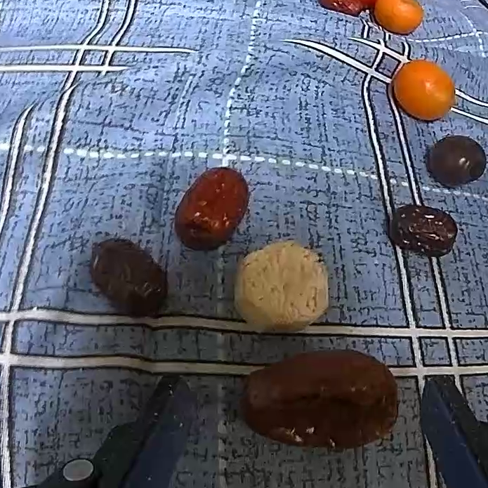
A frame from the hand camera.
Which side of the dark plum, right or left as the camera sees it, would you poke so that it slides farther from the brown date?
Left.
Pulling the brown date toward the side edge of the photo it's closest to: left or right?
Right.
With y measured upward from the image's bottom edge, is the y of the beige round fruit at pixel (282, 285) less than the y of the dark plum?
Yes.
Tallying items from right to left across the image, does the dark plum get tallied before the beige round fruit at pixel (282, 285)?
Yes.
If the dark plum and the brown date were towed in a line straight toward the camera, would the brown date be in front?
Yes.
